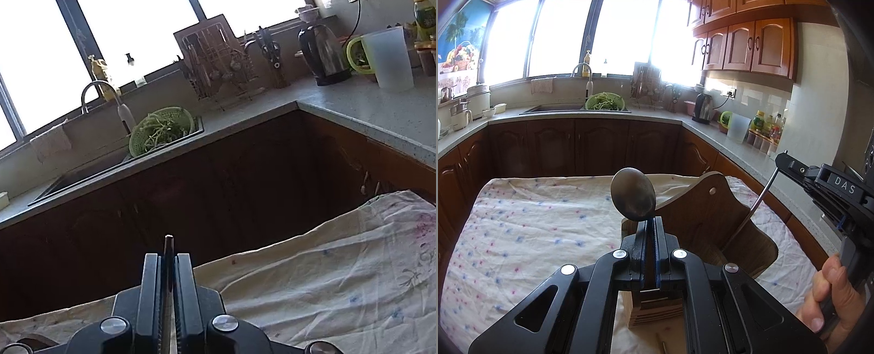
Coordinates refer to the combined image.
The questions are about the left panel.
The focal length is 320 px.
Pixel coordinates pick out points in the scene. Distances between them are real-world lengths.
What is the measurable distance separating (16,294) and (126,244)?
648 mm

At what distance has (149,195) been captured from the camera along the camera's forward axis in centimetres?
113.5

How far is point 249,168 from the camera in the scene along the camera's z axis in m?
1.13

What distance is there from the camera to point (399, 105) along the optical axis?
2.056ft

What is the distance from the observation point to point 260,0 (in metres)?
1.61

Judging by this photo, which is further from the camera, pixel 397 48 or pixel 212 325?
pixel 397 48

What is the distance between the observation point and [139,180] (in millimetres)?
1115

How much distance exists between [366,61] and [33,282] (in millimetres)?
1556

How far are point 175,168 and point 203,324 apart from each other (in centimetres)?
104.4

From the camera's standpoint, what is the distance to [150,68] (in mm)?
1670

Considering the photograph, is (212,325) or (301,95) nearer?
(212,325)

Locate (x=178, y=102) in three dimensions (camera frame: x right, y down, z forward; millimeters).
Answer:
(-192, -375, 1561)

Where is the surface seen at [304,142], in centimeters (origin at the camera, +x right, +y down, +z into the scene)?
(31.3, -12.3, 111.2)

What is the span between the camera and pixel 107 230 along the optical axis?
1167mm

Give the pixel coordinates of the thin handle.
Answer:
(168,245)

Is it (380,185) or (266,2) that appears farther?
(266,2)

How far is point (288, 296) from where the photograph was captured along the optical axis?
345 mm

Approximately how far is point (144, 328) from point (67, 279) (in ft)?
4.49
